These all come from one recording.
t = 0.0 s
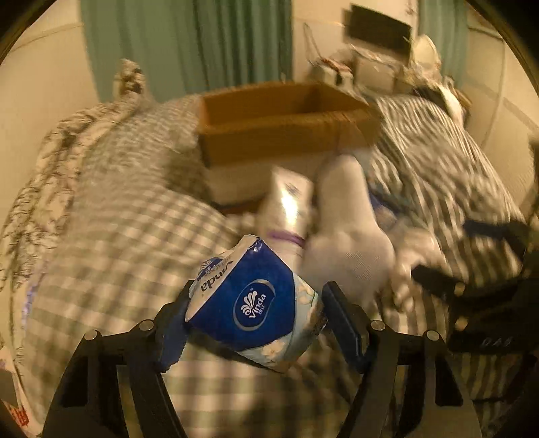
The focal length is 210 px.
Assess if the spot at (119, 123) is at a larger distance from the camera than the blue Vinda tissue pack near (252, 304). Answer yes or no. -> Yes.
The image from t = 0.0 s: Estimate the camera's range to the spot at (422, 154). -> 27.6 centimetres.
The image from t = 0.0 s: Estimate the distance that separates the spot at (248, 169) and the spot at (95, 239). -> 15.8 centimetres.
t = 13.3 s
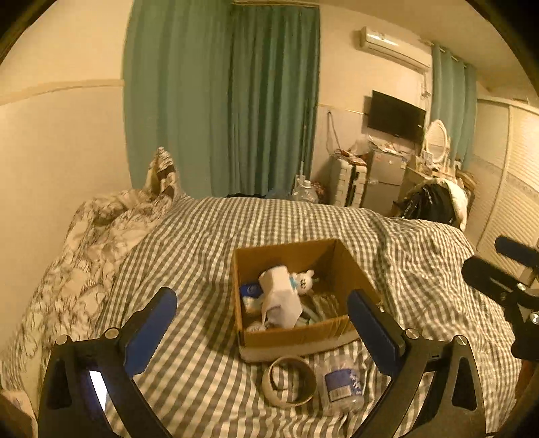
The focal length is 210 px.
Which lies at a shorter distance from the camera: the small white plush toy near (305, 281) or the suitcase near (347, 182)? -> The small white plush toy.
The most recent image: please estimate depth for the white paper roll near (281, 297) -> 33.1 centimetres.
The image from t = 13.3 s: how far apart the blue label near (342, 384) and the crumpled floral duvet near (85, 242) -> 62.9 centimetres.
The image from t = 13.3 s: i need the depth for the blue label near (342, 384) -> 21.1 centimetres.
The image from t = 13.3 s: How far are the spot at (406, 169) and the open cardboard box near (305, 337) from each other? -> 238.8 centimetres.
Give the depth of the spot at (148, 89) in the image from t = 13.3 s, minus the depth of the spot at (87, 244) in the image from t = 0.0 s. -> 59.4 centimetres.
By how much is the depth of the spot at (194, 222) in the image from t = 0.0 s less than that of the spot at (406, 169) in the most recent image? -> 166.3 centimetres.
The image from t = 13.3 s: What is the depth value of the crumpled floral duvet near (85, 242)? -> 39.5 centimetres.
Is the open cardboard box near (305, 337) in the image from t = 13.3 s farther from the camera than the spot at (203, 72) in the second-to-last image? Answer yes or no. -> No.
